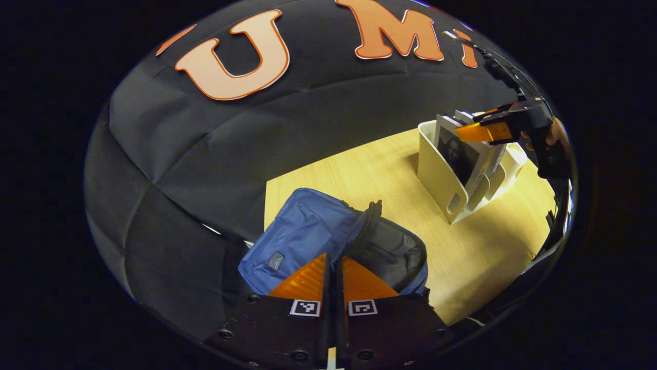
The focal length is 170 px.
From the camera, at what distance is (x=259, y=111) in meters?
0.411

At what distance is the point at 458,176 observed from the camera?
298mm

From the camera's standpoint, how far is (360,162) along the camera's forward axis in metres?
0.600

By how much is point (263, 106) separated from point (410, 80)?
1.636 feet

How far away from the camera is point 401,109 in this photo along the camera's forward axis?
1.699 ft

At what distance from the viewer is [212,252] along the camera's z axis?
476 mm

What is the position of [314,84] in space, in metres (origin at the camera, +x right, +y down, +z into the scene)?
(-0.036, -0.335, 0.374)

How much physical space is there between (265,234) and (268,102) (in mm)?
409

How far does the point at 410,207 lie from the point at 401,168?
172mm

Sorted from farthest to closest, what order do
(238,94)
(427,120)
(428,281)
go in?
1. (427,120)
2. (238,94)
3. (428,281)

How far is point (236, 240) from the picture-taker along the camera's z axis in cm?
63.4

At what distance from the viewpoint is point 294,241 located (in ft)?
1.182

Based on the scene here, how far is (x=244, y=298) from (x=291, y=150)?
22.73 inches

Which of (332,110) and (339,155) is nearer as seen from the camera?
(332,110)

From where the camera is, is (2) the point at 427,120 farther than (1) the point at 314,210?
Yes

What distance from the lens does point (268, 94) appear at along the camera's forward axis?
0.371 meters

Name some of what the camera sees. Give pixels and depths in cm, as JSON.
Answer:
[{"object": "bookshelf", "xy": [442, 180], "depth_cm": 34.0}, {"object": "blue schoolbag", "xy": [303, 236], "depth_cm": 36.6}]

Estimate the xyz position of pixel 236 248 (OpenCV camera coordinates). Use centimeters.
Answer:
(-39.7, 29.7, 59.7)
